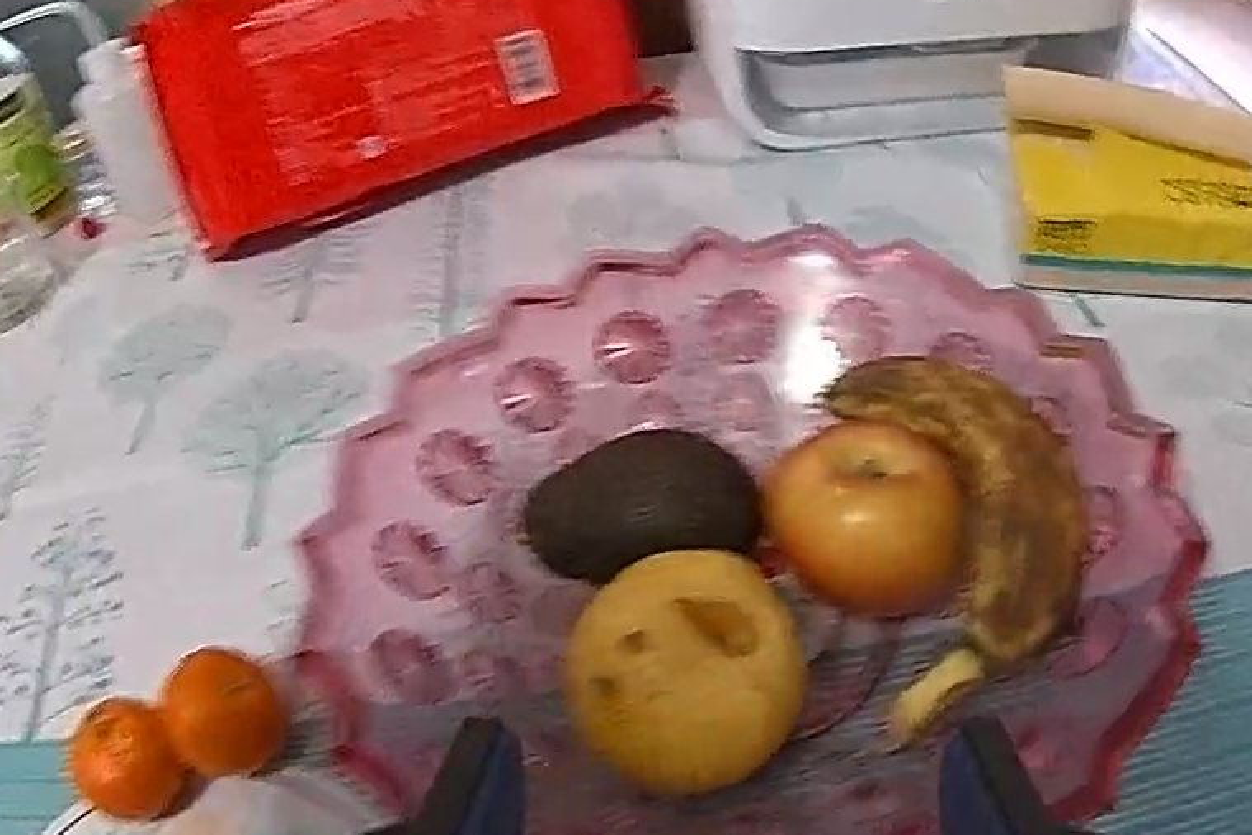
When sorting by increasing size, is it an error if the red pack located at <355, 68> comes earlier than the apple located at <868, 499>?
yes

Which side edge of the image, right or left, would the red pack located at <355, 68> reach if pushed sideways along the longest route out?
right

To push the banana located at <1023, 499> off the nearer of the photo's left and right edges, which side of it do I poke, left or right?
left

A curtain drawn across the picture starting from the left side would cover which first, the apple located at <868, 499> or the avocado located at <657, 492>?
the avocado

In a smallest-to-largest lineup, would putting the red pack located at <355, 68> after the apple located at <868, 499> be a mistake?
no

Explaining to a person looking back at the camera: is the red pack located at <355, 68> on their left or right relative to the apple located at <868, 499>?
right

